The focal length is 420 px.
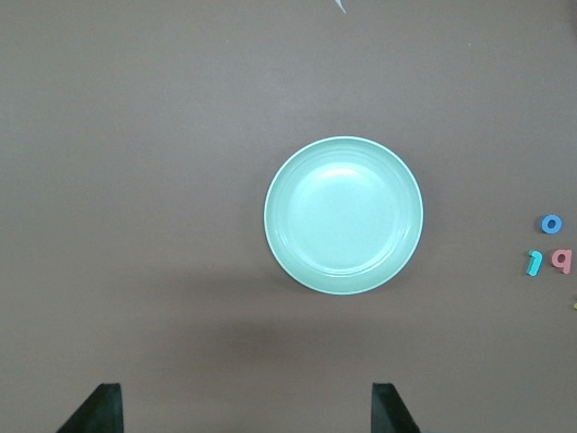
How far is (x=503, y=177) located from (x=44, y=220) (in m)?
0.60

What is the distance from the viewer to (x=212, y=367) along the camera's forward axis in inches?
22.21

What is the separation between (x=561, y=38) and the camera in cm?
53.5

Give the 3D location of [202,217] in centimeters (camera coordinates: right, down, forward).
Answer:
(-11.2, 0.2, 54.7)

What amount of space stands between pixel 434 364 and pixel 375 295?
0.419 feet

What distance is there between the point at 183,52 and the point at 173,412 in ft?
1.57

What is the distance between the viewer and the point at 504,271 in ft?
1.84

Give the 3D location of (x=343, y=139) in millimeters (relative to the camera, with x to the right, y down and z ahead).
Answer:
(65, -92, 513)

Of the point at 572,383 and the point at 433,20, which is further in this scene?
the point at 572,383

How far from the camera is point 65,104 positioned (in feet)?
1.74

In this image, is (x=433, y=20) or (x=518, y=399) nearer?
(x=433, y=20)

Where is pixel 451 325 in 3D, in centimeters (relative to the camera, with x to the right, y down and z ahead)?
(21.7, 14.6, 56.6)

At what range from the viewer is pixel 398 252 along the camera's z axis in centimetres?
53.8

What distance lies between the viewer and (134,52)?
0.53 metres

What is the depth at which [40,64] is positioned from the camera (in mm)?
527

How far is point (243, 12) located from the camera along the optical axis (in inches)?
20.69

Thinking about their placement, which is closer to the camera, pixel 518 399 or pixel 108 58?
pixel 108 58

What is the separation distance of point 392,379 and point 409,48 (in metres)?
0.43

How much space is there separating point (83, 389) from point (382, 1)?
0.64 metres

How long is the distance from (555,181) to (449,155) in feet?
0.47

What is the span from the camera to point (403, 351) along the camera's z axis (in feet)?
1.86
